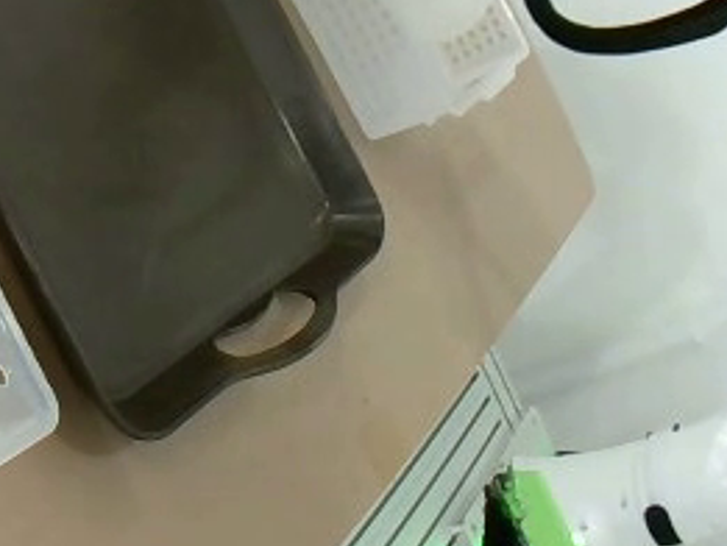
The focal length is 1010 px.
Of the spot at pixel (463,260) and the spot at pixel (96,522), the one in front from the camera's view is the spot at pixel (96,522).
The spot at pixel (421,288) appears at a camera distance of 71.0 cm.
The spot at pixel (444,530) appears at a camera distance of 91.4 cm.
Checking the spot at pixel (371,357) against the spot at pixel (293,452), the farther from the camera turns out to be the spot at pixel (371,357).
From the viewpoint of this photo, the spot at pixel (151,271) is 48.8 cm away.
